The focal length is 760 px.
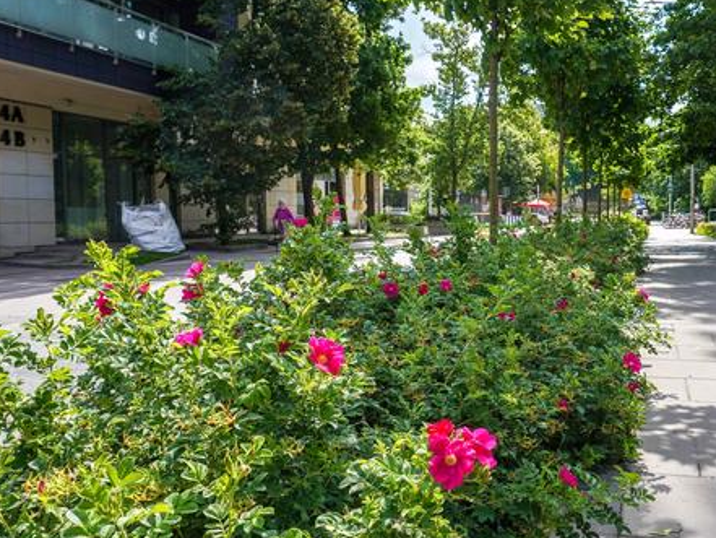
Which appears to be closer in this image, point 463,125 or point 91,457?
point 91,457

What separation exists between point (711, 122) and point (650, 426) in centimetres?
1842

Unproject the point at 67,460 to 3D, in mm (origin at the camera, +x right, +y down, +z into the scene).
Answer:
(-811, 538, 2217)

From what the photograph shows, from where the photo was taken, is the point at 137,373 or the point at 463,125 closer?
the point at 137,373

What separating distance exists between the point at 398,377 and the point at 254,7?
22.1 meters

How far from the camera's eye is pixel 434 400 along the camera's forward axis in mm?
3045

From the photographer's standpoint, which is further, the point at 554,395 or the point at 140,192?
the point at 140,192

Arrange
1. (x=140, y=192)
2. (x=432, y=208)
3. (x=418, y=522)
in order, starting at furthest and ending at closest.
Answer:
(x=432, y=208), (x=140, y=192), (x=418, y=522)

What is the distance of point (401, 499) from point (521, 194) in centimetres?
7681

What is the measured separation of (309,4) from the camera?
22.1 meters

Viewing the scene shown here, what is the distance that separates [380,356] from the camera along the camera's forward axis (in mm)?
3317

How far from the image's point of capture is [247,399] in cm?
213

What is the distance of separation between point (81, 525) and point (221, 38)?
2367cm

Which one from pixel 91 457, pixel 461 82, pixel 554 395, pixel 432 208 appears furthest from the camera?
pixel 432 208

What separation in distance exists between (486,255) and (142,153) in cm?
1878

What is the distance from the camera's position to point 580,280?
552 cm

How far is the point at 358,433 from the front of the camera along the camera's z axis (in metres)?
2.95

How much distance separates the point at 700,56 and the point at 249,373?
1864 centimetres

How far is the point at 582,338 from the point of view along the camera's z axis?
4293mm

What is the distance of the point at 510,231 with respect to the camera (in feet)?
25.7

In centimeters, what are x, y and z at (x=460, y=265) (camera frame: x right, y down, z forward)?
(76, -2, 554)

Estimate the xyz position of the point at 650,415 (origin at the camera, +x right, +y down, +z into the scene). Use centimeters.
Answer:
(206, 103, 518)

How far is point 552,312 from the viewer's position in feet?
14.3
